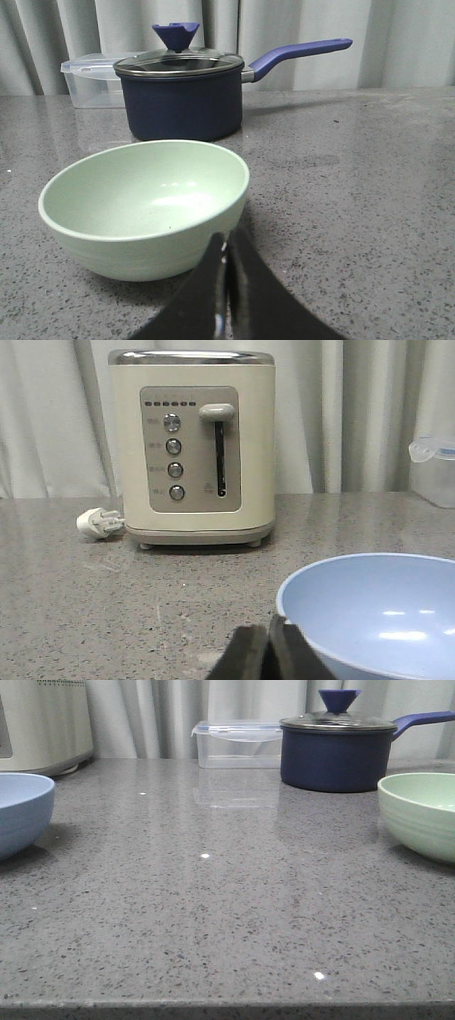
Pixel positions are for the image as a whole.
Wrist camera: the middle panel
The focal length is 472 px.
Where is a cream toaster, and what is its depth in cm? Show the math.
Position in the image: (193, 447)
Endpoints: (119, 449), (274, 449)
Size in the image = 274 - 119 = 155 px
True size ≈ 14.0 cm
Depth = focal length × true size / size in the image = 472 × 14.0 / 155 = 42.6 cm
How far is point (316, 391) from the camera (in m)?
0.663
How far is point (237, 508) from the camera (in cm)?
43.7
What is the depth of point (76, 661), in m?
0.289
